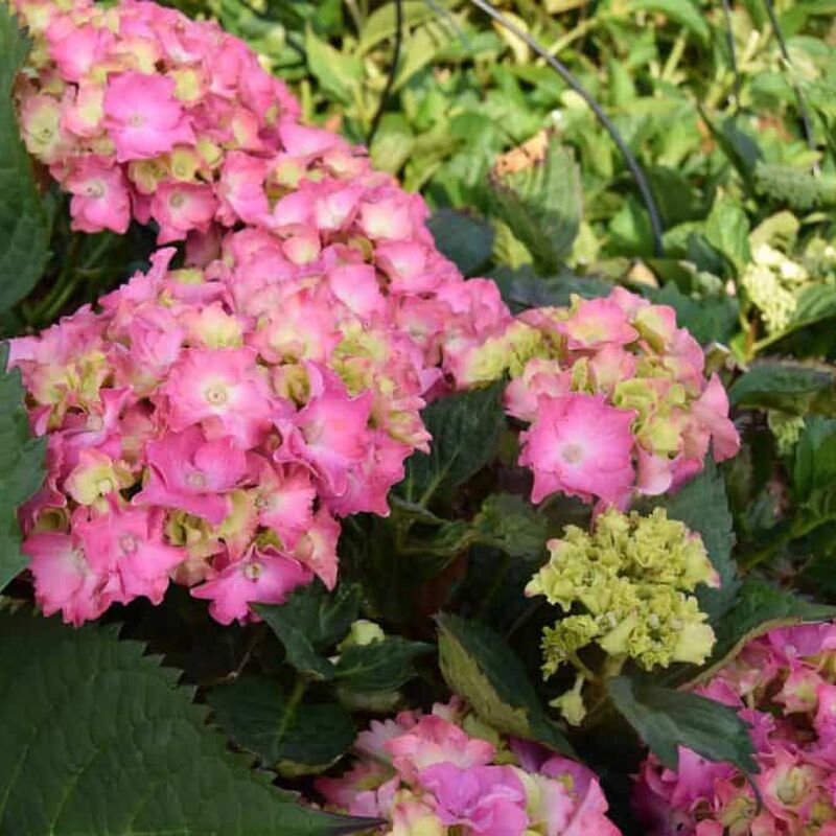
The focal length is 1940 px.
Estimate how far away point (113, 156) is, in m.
0.88
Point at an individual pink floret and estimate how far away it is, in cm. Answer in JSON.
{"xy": [580, 449], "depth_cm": 75.3}
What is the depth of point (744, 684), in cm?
78.5
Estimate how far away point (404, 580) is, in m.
0.82
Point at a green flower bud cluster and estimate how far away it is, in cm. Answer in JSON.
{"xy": [626, 591], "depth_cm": 72.2}
